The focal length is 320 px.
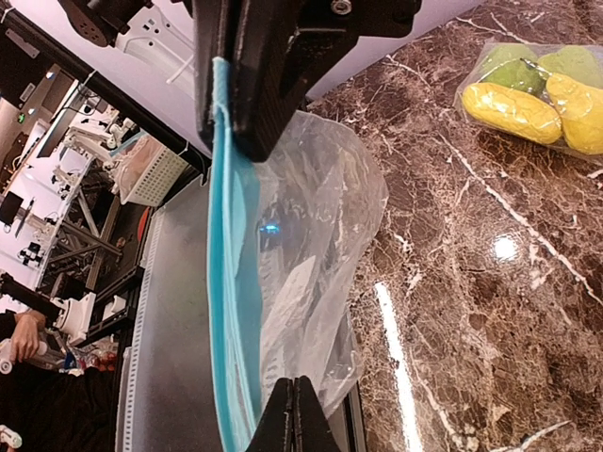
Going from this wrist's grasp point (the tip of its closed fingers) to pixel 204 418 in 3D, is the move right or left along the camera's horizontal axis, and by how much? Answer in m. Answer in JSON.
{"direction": "left", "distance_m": 0.122}

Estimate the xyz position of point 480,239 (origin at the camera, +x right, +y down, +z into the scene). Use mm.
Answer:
(185, 13, 281)

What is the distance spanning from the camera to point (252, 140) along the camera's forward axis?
0.063 meters

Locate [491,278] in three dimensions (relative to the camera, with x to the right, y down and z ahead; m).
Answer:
(0.184, 0.048, 0.257)

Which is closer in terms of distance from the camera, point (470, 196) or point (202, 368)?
point (470, 196)

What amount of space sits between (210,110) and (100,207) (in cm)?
414.0

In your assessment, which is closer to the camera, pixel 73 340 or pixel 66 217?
pixel 73 340

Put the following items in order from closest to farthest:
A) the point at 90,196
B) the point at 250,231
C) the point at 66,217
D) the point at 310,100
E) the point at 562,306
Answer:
the point at 250,231 → the point at 562,306 → the point at 310,100 → the point at 66,217 → the point at 90,196

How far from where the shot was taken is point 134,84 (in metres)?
0.583

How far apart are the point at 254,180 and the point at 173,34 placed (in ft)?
1.233

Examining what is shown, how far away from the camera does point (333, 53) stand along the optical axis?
0.094 meters

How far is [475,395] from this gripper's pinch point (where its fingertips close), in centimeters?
21.6

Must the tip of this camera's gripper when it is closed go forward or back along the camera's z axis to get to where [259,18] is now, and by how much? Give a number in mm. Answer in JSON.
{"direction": "back", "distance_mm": 38}

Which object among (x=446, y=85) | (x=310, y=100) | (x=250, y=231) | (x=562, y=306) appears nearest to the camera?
(x=250, y=231)

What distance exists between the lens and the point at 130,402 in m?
0.512

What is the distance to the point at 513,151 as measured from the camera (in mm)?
294

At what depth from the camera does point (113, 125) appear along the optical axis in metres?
1.060

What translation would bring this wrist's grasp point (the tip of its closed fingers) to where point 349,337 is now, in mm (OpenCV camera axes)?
(58, 63, 224)

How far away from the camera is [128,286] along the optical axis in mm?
721

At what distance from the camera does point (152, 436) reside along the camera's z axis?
1.405 feet

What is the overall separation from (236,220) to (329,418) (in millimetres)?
299

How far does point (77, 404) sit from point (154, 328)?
45.7 centimetres

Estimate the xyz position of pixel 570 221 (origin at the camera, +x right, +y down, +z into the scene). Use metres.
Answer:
(0.259, -0.004, 0.224)

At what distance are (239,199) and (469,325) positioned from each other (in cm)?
26.7

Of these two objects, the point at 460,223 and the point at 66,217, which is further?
the point at 66,217

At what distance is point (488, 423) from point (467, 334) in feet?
0.271

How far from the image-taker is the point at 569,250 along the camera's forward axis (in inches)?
8.47
